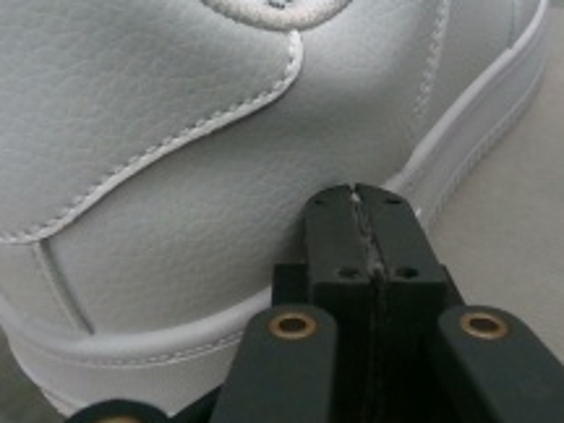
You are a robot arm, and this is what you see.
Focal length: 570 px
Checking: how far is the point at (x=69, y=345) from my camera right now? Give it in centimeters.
10.3 cm

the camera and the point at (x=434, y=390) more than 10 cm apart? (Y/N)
N

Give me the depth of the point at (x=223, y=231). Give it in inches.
3.7 in

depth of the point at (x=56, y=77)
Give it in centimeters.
8.0 cm

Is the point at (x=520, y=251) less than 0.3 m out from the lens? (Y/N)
Y

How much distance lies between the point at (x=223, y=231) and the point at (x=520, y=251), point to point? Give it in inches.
4.3 in

